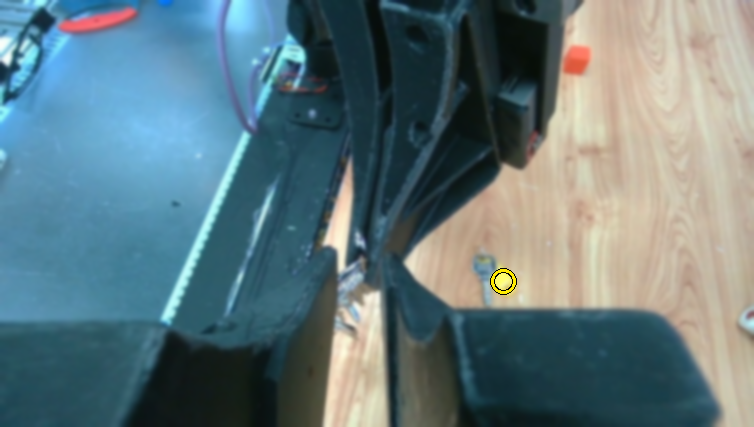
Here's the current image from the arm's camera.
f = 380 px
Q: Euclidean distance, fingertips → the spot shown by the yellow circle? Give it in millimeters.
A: ~280mm.
